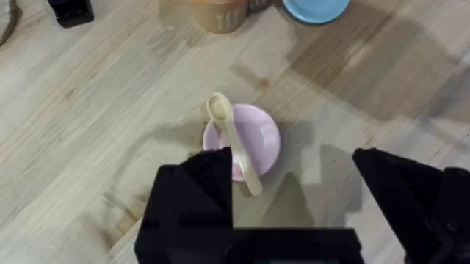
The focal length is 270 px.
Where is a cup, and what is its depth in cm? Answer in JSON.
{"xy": [219, 14], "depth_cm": 25.9}
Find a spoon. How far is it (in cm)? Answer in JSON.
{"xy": [217, 105], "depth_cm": 27.4}
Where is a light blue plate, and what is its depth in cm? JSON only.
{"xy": [313, 11], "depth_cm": 29.9}
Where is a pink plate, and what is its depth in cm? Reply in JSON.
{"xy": [255, 125], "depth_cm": 28.3}
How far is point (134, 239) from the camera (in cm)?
27.0
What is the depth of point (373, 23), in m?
0.31
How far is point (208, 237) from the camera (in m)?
0.11
